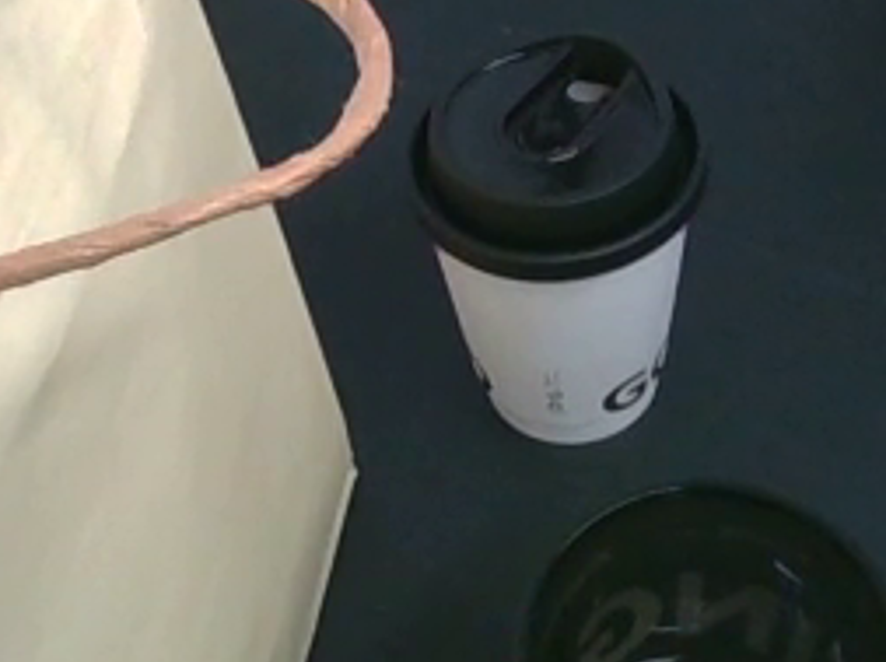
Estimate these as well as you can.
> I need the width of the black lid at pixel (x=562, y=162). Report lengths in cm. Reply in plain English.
A gripper closing on the black lid at pixel (x=562, y=162) needs an opening of about 8.0 cm.
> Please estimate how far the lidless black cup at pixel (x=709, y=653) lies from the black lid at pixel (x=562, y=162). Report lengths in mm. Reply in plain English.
A straight line from the lidless black cup at pixel (x=709, y=653) to the black lid at pixel (x=562, y=162) would be 142 mm long.
